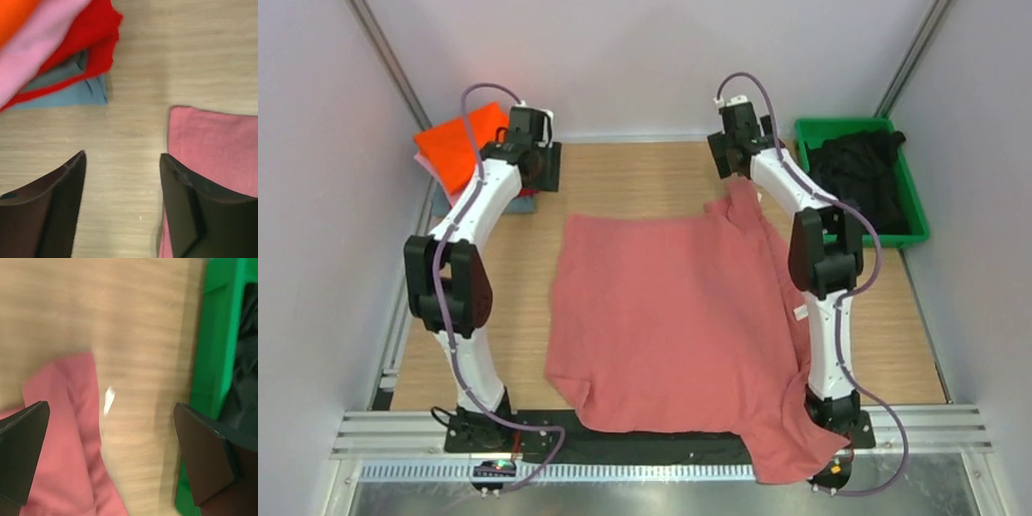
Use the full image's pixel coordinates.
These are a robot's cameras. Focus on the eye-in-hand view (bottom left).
Is the separation between the small white scrap seen at (109, 399) and the tool tip below 0.2 m? Write 1 for yes and 0 for no.
Answer:
1
